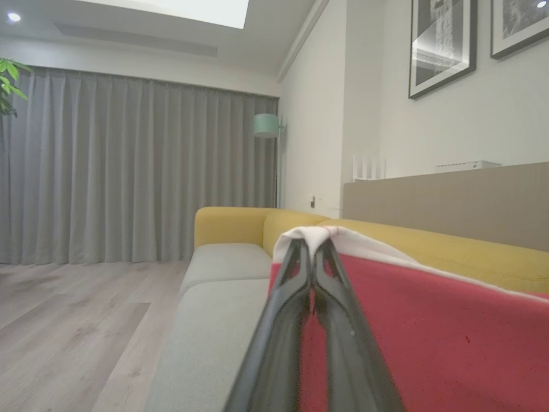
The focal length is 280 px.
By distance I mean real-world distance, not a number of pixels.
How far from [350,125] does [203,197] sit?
89.20 inches

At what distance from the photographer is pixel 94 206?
10.818 ft

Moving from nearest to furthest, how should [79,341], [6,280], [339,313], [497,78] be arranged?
[339,313] < [497,78] < [79,341] < [6,280]

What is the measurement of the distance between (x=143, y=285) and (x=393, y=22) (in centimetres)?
274.7

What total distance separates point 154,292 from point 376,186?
6.273ft

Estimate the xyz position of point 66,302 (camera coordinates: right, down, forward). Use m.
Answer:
(-1.465, 0.684, 2.082)

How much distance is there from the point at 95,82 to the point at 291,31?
2199 mm

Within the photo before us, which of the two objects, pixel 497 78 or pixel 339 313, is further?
pixel 497 78

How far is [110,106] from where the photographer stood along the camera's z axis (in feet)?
10.87

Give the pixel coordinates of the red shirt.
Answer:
(458, 344)

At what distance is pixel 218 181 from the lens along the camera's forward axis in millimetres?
3603

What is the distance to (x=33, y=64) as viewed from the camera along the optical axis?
3.11 meters

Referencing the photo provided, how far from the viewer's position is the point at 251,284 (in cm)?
131.7

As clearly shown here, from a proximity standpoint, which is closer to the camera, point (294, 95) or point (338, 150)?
point (338, 150)

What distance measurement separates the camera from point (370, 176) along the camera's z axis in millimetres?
1772

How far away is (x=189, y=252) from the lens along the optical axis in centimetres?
352.3

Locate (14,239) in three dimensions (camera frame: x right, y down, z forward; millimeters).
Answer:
(-2718, 354, 3136)

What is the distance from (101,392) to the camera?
1106mm
